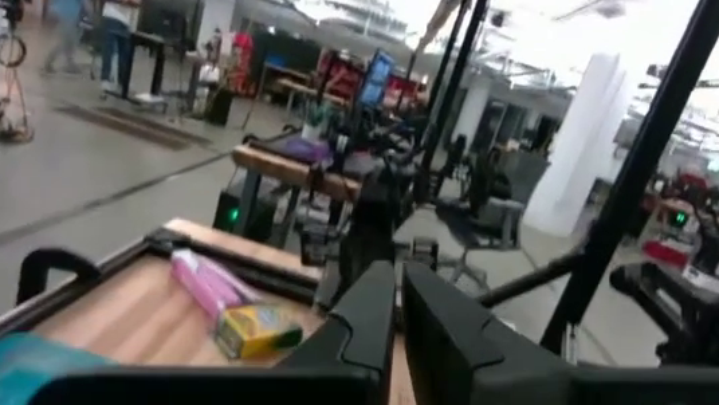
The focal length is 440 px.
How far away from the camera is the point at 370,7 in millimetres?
5160

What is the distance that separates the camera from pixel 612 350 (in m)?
3.072

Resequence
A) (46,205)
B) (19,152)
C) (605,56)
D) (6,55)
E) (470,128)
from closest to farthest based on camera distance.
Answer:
(46,205), (19,152), (6,55), (605,56), (470,128)

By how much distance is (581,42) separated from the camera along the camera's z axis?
16.174 feet

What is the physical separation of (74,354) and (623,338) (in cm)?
382.4

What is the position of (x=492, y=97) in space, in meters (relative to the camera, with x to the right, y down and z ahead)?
(1.641, -1.295, 5.325)

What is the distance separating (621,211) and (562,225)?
5013 mm

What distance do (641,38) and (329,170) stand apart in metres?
4.502

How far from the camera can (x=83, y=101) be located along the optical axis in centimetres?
526.8

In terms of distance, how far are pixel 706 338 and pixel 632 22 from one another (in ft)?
16.566

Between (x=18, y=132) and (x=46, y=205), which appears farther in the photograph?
(x=18, y=132)

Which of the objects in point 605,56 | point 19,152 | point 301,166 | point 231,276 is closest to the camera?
point 231,276

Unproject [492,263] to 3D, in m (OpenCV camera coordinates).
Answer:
(1.207, 0.552, 3.905)

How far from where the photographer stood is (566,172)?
504.0cm

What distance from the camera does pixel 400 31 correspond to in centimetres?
518.7

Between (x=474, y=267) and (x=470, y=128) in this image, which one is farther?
(x=470, y=128)

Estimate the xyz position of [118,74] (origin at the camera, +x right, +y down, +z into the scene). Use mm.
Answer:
(-2988, -1591, 5404)

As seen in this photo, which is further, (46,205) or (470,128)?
(470,128)

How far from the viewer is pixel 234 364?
1.885 ft

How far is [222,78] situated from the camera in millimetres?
5519

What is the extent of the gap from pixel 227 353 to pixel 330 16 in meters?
5.286

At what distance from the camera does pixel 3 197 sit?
8.687 feet

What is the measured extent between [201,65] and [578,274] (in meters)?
5.647
